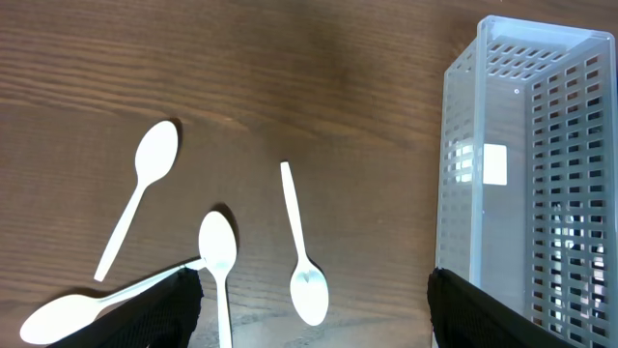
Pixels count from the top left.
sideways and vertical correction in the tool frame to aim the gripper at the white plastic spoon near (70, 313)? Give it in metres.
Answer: left by 0.230 metres / down by 0.177 metres
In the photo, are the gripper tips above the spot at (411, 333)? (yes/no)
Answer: yes
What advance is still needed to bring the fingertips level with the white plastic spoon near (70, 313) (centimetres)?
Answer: 13.6 centimetres
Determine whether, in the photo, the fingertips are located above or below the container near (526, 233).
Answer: below
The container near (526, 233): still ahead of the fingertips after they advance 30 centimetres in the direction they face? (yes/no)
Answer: no
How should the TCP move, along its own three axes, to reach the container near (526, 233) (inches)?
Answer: right by 9.4 inches / down by 5.5 inches / forward by 8.3 inches
